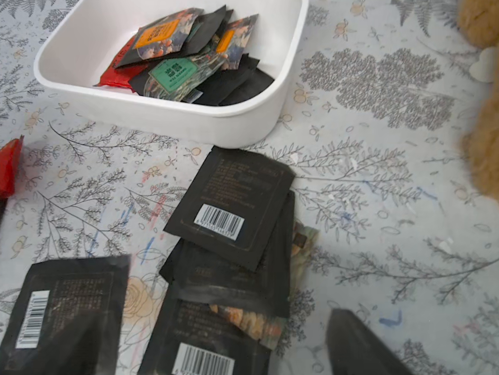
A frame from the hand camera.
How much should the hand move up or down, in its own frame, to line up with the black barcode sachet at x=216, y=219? down: 0.054 meters
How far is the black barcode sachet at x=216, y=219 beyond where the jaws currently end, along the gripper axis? approximately 0.119 meters
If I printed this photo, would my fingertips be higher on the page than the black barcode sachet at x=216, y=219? no
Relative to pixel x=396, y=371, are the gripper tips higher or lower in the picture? higher
